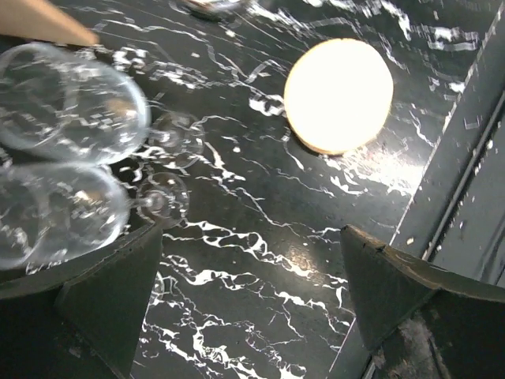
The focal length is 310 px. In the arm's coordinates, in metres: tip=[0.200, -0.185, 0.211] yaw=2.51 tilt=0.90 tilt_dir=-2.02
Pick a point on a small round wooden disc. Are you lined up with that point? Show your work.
Small round wooden disc: pixel (339, 84)
Where the gripper would land if lowered straight down: (289, 212)
Gap right in the picture ≈ 0.051 m
Gap up in the picture ≈ 0.124 m
Picture right, in the arm's axes = (cos(yaw), sin(yaw)) = (cos(2.51), sin(2.51)) = (-0.807, 0.590)
Picture up, in the arm's axes = (-sin(yaw), cos(yaw)) = (-0.590, -0.807)
Move = gap right · picture right + gap up · picture up = 0.051 · (-0.807, 0.590) + 0.124 · (-0.590, -0.807) = (-0.114, -0.070) m
Goal = tip + move = (0.200, -0.185) + (-0.114, -0.070) = (0.086, -0.255) m
Distance to move = √((-0.114)² + (-0.070)²) = 0.134 m
Lined up (within 0.02 m)? 0.134 ≥ 0.02, so no
